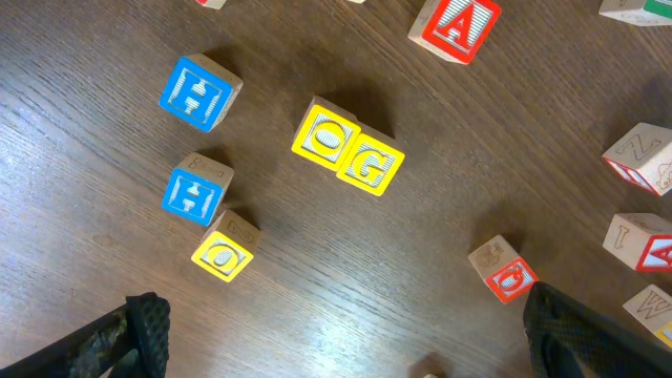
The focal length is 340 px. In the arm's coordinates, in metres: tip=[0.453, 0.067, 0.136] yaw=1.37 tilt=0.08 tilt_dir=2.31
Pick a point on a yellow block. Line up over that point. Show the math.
Yellow block: pixel (374, 159)
Where the gripper would land: (326, 171)
Offset right in the picture ≈ 0.028 m
Offset up in the picture ≈ 0.008 m
Picture right, in the arm's axes = (cos(yaw), sin(yaw)) = (cos(1.37), sin(1.37)) = (0.199, 0.980)
Picture up, in the arm's axes = (-sin(yaw), cos(yaw)) = (-0.980, 0.199)
Move = offset right × picture right + offset up × picture up = 0.028 × (0.199, 0.980) + 0.008 × (-0.980, 0.199) = (-0.002, 0.029) m
Goal = tip + move = (0.453, 0.067) + (-0.002, 0.029) = (0.451, 0.096) m
Length of the move = √((-0.002)² + 0.029²) = 0.029 m
Lined up before the move (within 0.02 m)? 0.029 ≥ 0.02, so no
